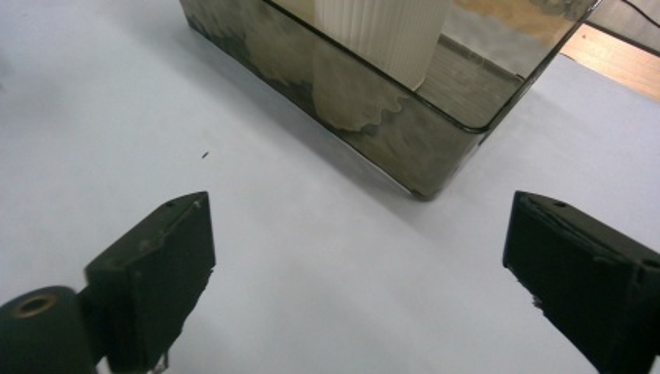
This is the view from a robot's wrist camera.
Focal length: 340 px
Input: Where along the depth axis is the spot at pixel (399, 59), counting from the camera? No need to be exact.
Output: about 200 mm
Input: Between the spot at pixel (399, 59) and the spot at pixel (354, 84), what's the distance? No need to be exact.
Output: about 36 mm
Input: Would the spot at pixel (193, 321) be farther from the viewpoint than the spot at pixel (212, 31)? Answer yes or no.
Output: no
Input: Estimate the distance between the camera and the spot at pixel (134, 22). No need to be exact.
Output: about 294 mm
Input: Distance from the spot at pixel (134, 22) to the spot at pixel (349, 92)? No need to be exact.
Output: about 226 mm
Input: Which one is more distant from the lens: the spot at pixel (453, 61) or the spot at pixel (349, 92)?
Output: the spot at pixel (453, 61)
